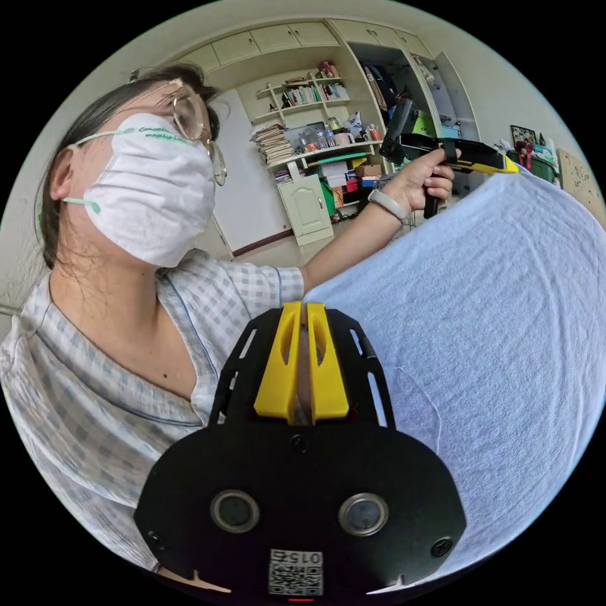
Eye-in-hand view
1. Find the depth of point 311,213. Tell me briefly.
It's 1.97 meters away.
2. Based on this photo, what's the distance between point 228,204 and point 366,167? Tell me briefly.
Just about 1.99 meters.
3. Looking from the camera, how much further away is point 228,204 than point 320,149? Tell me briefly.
It's 0.70 meters deeper.
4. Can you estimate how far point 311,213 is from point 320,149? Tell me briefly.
Best guess: 0.80 meters.
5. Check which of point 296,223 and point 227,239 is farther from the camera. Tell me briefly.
I think point 227,239.
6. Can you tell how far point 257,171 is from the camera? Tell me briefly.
That's 2.01 meters.
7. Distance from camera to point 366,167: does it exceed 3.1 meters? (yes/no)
no
